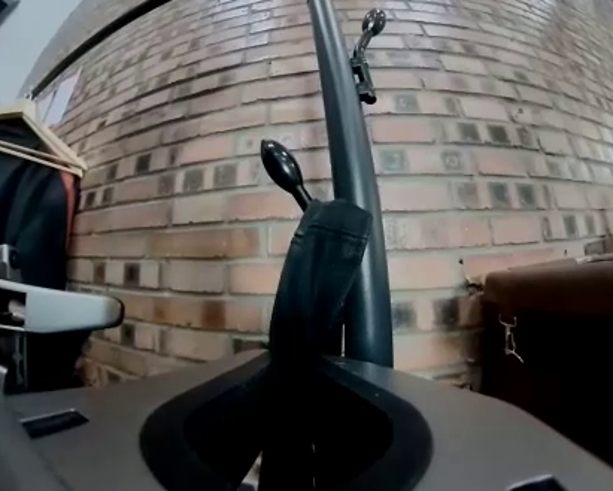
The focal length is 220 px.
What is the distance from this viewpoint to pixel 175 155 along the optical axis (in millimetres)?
410

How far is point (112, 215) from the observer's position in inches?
16.31

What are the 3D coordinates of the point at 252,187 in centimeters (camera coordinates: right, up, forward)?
(-9.3, 10.1, 37.8)

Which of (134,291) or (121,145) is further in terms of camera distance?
(121,145)

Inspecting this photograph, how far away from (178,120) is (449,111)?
573 mm

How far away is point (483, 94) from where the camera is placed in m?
0.35

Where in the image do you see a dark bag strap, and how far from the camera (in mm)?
(322, 281), 104 mm

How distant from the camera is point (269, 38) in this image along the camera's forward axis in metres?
0.43

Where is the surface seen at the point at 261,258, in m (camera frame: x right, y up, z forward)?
(-0.072, -0.022, 0.361)

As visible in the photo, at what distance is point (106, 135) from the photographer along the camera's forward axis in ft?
1.49

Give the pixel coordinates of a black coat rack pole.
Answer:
(363,272)

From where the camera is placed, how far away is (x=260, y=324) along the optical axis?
349mm

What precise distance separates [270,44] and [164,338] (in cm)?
68.6

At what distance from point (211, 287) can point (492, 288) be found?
40.8 cm

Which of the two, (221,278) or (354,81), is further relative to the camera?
(221,278)

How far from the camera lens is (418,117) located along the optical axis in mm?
361

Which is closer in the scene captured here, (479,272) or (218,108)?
(479,272)

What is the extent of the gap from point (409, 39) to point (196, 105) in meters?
0.52

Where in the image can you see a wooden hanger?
(3,148)

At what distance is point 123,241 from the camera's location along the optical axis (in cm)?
40.2
